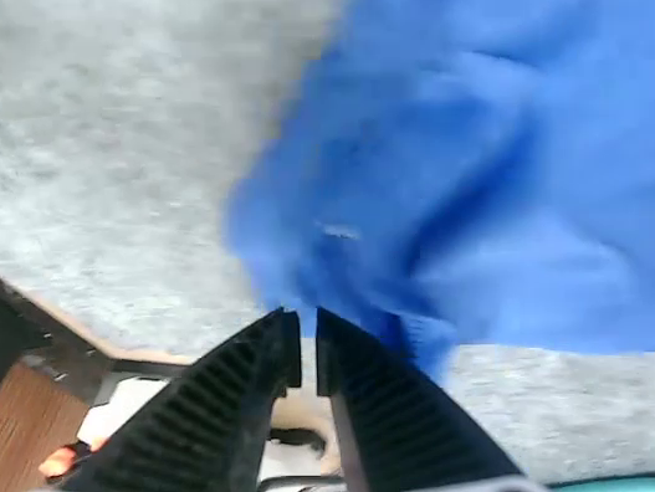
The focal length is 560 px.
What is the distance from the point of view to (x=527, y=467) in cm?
25.4

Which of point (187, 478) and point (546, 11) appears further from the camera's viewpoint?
point (546, 11)

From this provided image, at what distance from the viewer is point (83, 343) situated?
0.766 ft

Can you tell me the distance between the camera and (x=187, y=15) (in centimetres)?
12.6

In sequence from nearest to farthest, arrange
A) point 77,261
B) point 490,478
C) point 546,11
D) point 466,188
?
point 490,478, point 546,11, point 466,188, point 77,261

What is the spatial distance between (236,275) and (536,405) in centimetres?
12.5

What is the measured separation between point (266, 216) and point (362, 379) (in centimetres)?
7.0

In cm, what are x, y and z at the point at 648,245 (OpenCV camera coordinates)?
(8.6, 0.0, 15.1)

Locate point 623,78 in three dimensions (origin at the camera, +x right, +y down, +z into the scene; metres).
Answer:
(0.063, -0.036, 0.121)

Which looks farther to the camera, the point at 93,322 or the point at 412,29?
the point at 93,322

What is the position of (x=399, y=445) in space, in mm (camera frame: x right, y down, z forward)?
(12, 32, 91)

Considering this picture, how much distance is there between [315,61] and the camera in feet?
0.42

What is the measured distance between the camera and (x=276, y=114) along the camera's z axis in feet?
0.46

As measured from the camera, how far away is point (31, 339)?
0.23 m

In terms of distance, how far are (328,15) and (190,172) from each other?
61 mm

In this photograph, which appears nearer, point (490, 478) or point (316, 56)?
point (490, 478)

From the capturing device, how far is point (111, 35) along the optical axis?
0.434ft

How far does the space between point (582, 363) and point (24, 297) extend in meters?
0.20

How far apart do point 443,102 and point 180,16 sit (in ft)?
0.20

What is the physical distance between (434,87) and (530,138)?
26 millimetres

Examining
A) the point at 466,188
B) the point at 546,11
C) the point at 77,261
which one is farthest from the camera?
the point at 77,261

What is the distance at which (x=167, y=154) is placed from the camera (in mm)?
155

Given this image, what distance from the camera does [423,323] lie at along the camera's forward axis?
6.70 inches
